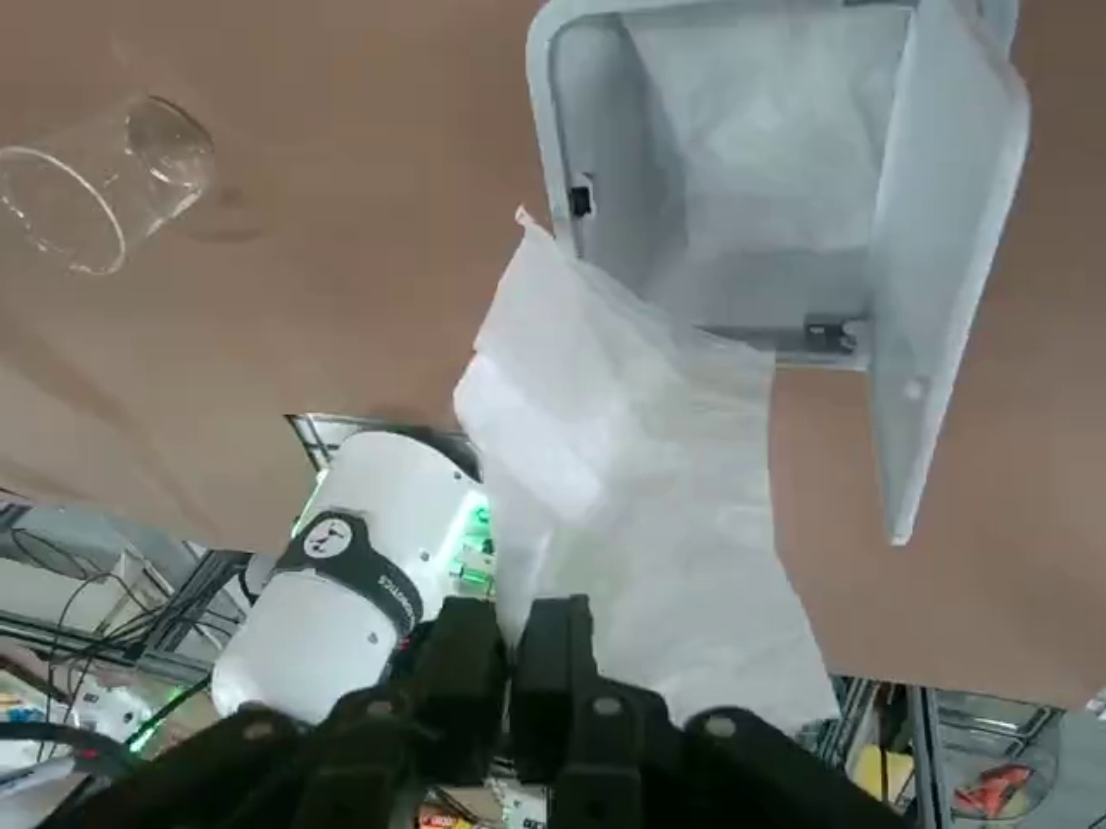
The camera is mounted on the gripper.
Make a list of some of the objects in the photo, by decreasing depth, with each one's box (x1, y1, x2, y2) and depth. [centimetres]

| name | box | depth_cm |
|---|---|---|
| clear glass cup | [0, 97, 214, 278] | 40.1 |
| gray plastic bin | [527, 0, 1028, 544] | 21.2 |

